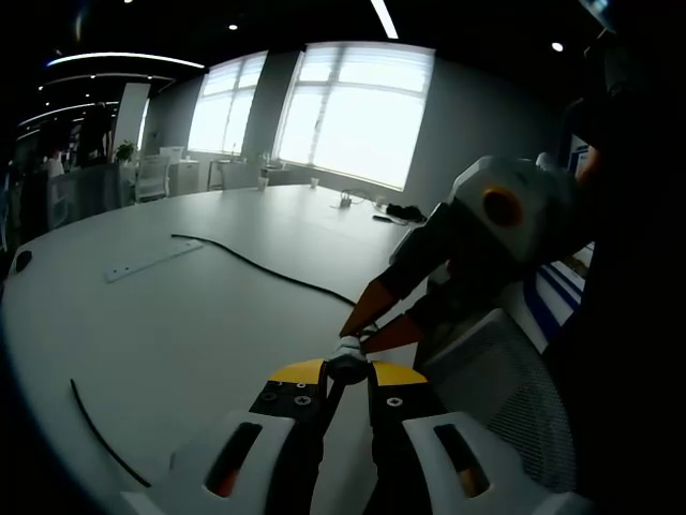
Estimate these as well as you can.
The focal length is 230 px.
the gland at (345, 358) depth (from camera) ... 0.3 ft
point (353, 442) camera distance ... 0.7 ft
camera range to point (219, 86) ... 9.4 ft
